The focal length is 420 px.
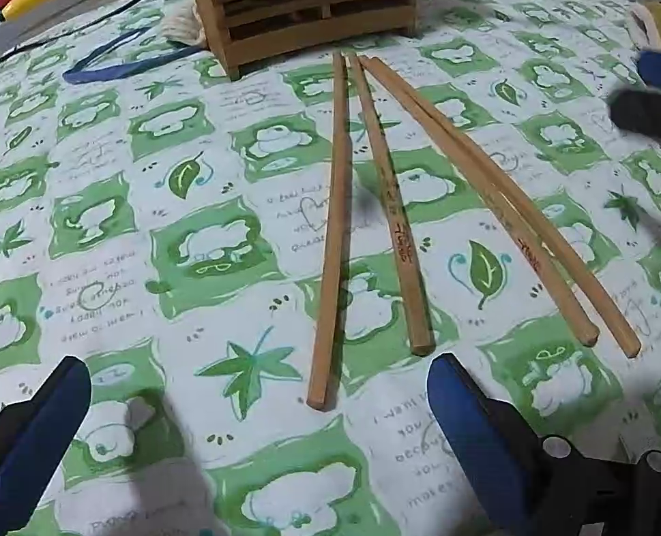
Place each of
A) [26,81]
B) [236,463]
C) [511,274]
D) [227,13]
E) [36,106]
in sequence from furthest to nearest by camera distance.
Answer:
[26,81] > [36,106] > [227,13] > [511,274] > [236,463]

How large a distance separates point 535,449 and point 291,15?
25.4 centimetres

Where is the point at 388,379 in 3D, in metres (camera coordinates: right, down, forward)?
(0.019, 0.035, 0.129)

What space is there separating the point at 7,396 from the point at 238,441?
3.56 inches

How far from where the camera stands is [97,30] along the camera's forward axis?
1.012 ft

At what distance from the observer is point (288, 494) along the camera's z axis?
0.352 feet

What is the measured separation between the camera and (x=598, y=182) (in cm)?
18.0

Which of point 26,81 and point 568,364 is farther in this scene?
point 26,81

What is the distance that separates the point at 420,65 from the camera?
23.8cm

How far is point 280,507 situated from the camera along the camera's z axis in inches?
4.13

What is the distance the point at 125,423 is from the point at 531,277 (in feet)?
0.503

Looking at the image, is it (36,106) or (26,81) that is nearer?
(36,106)

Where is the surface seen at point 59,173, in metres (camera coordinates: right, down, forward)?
(-0.143, -0.050, 0.185)

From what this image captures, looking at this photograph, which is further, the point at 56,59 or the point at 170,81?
the point at 56,59

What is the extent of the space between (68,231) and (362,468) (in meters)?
0.156

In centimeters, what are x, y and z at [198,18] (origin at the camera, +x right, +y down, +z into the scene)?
(-9.0, -18.0, 25.3)

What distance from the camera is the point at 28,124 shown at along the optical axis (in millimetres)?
215

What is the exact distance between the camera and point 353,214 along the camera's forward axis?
16.8 centimetres

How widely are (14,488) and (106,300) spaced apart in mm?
95

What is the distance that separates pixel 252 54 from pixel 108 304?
0.572 feet

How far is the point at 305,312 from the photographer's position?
142 millimetres

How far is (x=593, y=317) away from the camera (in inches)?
5.47

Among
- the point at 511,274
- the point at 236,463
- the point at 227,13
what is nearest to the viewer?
the point at 236,463
